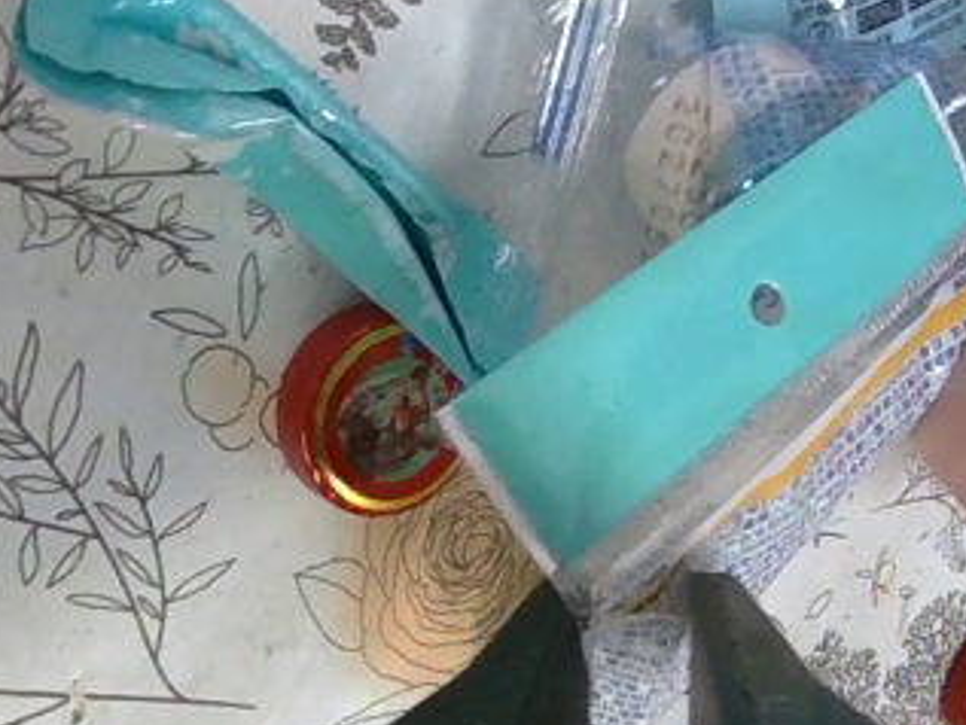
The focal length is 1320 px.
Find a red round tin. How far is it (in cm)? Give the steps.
Position in the image: (373, 412)
Opposite edges: (298, 348), (438, 488)
Span in the image = √((438 - 298)² + (488 - 348)²) = 198 px
True span ≈ 2.5 cm
Depth = focal length × true span / span in the image = 1320 × 2.5 / 198 = 16.7 cm
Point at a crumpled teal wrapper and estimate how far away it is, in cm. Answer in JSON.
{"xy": [257, 108], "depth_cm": 13.1}
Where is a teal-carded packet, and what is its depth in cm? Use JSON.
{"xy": [729, 351], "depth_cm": 12.7}
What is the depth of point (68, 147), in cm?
13.1
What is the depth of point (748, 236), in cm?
12.7
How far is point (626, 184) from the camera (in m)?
0.182
